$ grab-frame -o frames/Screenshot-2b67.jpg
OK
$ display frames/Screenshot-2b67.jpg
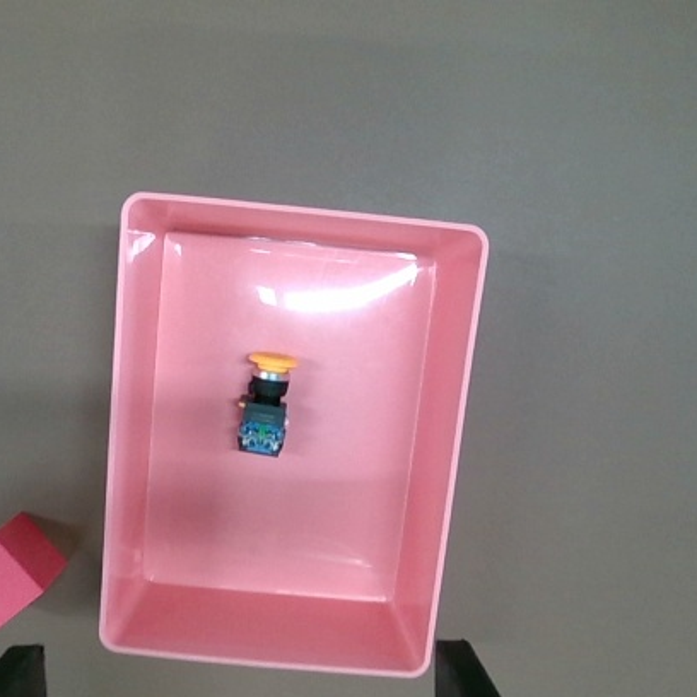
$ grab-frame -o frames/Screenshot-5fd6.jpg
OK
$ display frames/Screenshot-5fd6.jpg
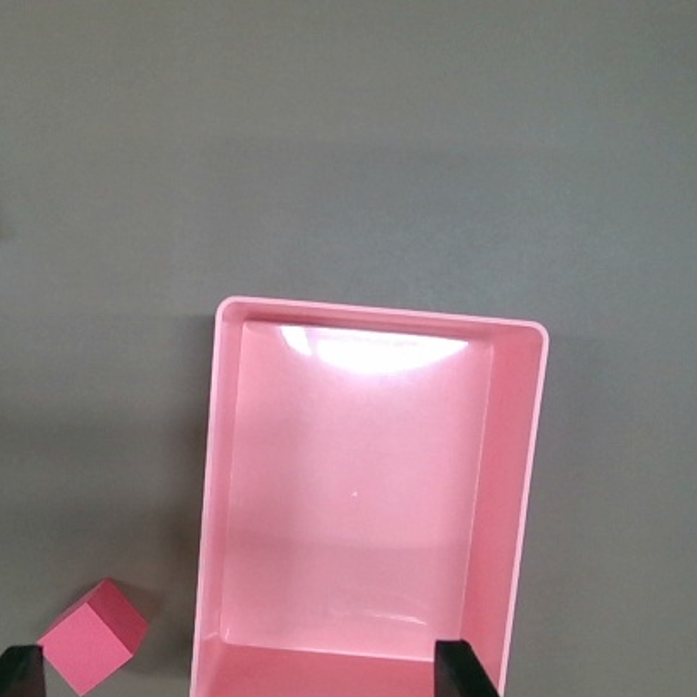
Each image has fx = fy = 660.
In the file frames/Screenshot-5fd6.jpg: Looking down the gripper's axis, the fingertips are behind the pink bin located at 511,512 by 33.7 centimetres.
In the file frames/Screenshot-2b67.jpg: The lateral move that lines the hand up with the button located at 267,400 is 0.1 centimetres to the right.
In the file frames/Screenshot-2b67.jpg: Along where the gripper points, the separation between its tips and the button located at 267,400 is 36.2 centimetres.
